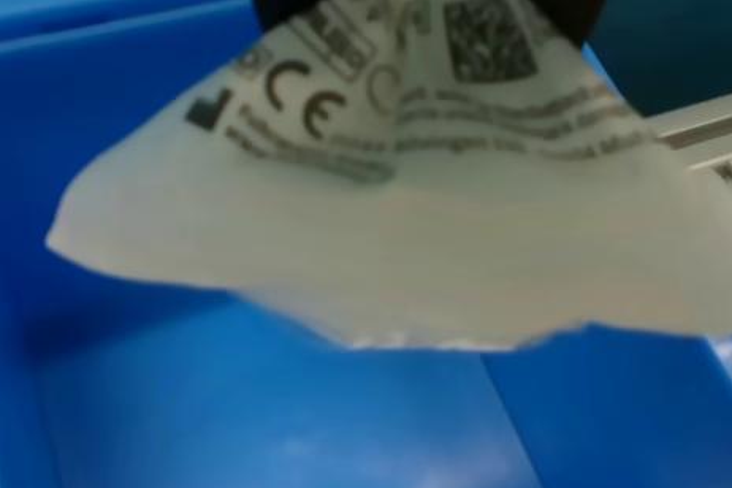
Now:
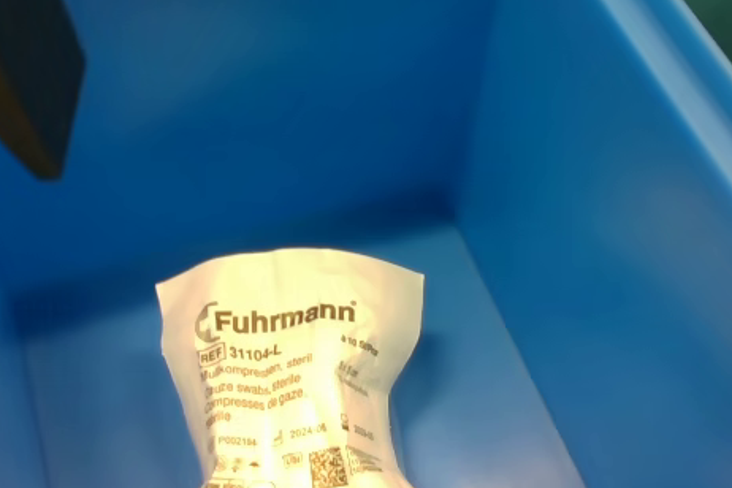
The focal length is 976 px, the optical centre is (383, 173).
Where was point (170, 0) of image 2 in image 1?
[161, 74]
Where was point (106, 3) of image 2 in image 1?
[105, 80]
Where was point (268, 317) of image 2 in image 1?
moved
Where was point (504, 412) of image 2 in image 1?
[470, 420]
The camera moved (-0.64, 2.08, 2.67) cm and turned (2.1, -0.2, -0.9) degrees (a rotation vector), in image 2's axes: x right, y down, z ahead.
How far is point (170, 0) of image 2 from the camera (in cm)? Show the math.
In image 1: (161, 74)
Lens distortion: small
Corrected for the turn = (161, 74) rotated by (-2.1, 0.2, 0.9) degrees = (167, 107)
Disparity in y = 107 − 0 = 107 px
Pixels from centre = 107 − 173 = -66 px
Depth = (focal length × move down − pixels from centre × move ahead) ÷ disparity = (976 × 2.08 − (-66) × 2.67) ÷ 107 = (2030.08 − (-176.22)) ÷ 107 = 2206.3 ÷ 107 = 20.6 cm
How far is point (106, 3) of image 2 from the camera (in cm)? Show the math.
In image 1: (105, 80)
Lens distortion: small
Corrected for the turn = (105, 80) rotated by (-2.1, 0.2, 0.9) degrees = (111, 112)
Disparity in y = 112 − 3 = 109 px
Pixels from centre = 112 − 173 = -61 px
Depth = (focal length × move down − pixels from centre × move ahead) ÷ disparity = (976 × 2.08 − (-61) × 2.67) ÷ 109 = (2030.08 − (-162.87)) ÷ 109 = 2192.95 ÷ 109 = 20.1 cm
